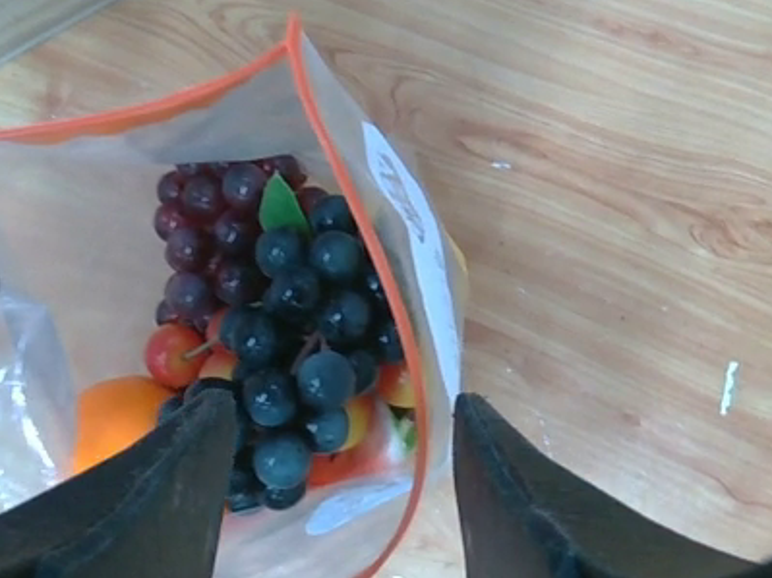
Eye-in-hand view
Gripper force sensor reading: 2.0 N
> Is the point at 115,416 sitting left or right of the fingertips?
To grasp the point at 115,416, the jaws have to slide left.
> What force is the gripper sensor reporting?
The gripper force sensor reports 2.0 N.
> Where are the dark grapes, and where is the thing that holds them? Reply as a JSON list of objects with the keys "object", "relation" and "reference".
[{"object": "dark grapes", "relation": "in", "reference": "clear bag with orange trim"}, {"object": "clear bag with orange trim", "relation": "on", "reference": "wood-grain surface"}]
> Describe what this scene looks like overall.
An open see-through bag with an orange edge sits on a light wood-grain surface. It is filled with fruit, including bunches of dark grapes, a round orange fruit and some smaller red and yellow ones. Black gripper fingers reach in from the bottom of the picture.
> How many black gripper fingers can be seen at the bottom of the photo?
There are two black gripper fingers.
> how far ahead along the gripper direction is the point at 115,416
In the gripper's forward direction, the gap from the tips to the point at 115,416 measures 7.3 centimetres.
